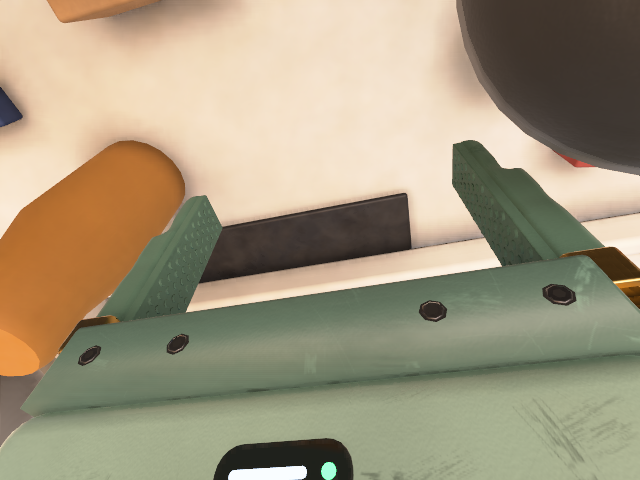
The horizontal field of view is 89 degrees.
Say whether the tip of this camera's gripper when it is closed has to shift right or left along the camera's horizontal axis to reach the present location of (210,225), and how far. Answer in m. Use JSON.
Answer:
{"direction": "left", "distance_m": 0.054}

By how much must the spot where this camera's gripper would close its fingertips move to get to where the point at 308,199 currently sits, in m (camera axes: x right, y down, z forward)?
(-0.020, -0.037, 0.339)

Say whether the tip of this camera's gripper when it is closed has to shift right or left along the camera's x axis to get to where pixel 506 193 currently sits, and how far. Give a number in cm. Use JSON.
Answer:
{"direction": "right", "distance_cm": 5.4}

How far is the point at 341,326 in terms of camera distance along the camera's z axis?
0.061 metres

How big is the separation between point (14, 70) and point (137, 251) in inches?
10.66

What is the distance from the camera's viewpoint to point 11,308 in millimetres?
246

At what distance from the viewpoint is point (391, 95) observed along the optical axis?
398 mm

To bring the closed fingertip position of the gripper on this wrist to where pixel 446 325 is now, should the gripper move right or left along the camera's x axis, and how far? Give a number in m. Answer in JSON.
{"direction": "right", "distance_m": 0.018}

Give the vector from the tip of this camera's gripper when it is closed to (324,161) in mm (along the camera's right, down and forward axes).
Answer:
(3, -85, 301)

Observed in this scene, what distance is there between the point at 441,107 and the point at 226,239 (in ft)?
1.193

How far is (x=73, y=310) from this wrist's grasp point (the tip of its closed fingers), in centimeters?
27.4

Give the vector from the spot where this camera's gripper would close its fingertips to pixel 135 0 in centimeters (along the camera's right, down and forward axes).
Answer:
(-16.2, -18.4, 13.2)

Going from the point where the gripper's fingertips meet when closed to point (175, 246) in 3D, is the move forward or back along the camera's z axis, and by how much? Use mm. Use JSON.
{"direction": "back", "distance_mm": 28}

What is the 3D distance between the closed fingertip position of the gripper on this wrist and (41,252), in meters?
0.279

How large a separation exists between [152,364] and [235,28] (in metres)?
0.395

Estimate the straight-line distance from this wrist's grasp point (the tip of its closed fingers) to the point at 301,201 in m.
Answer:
0.345

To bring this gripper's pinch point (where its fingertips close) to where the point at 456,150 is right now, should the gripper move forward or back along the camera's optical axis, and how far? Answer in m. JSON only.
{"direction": "back", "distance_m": 0.019}

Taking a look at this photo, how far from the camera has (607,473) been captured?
0.036 meters

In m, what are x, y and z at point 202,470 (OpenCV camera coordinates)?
(-0.016, 0.032, 0.046)

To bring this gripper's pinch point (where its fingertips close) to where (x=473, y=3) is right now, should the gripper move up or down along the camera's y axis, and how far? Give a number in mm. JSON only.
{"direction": "up", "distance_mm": 20}
